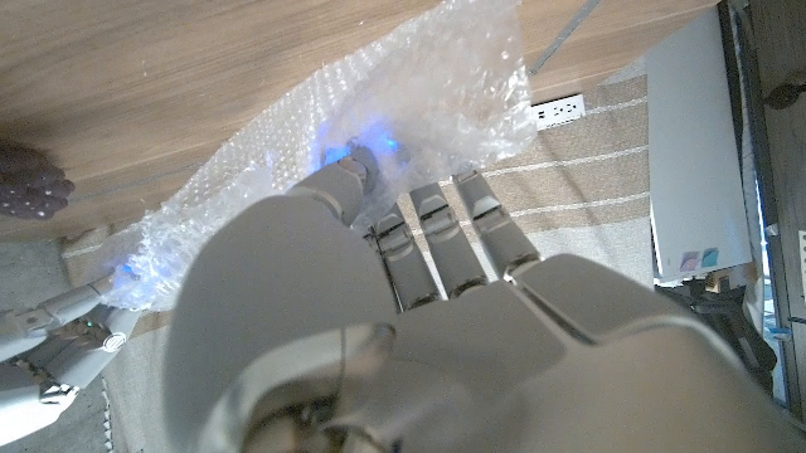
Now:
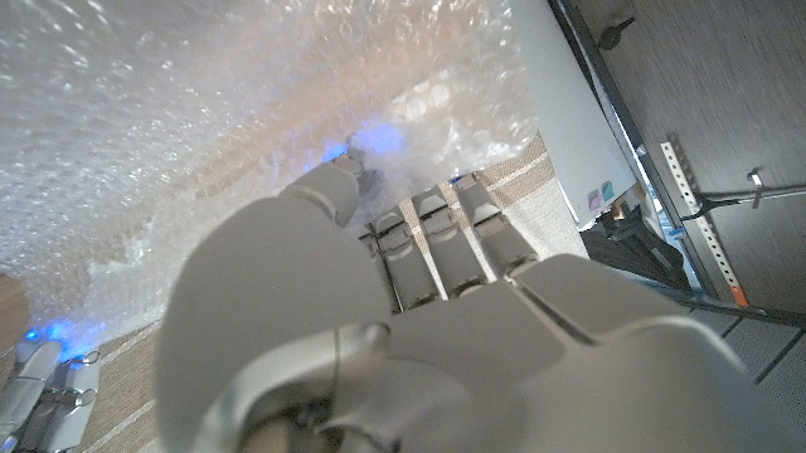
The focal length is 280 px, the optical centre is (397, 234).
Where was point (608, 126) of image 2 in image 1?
[742, 191]
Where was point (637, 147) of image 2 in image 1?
[768, 225]
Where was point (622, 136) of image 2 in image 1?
[755, 207]
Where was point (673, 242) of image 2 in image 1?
[770, 340]
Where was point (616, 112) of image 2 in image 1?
[757, 178]
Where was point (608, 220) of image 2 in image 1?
[698, 288]
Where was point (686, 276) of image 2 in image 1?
[773, 382]
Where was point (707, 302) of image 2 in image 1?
[787, 419]
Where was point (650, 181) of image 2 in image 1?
[769, 267]
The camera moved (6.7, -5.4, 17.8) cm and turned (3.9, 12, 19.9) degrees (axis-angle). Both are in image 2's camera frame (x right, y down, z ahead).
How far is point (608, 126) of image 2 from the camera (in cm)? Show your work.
In image 1: (742, 191)
Lens distortion: small, but non-square pixels can throw off triangulation
Depth by eye ≈ 143.1 cm
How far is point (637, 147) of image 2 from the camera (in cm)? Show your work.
In image 1: (768, 225)
Lens distortion: small
With the camera's turn undone = (768, 225) rotated by (-3.9, -12, -19.9) degrees = (622, 153)
Disparity in x = 622 - 637 = -15 px
Pixels from centre = 622 - 397 = 225 px
Depth = (focal length × move right - pixels from centre × move ahead) / disparity = (280 × 6.7 - 225 × 17.8) / (-15) = (1876 - 4005) / (-15) = -2129 / (-15) = 141.9 cm
